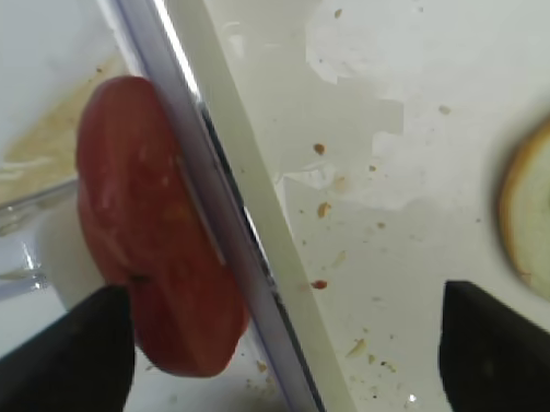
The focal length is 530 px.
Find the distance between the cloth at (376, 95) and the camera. I don't see the cloth anywhere in the frame.
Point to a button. The camera can't see the button from here.
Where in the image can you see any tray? (371, 180)
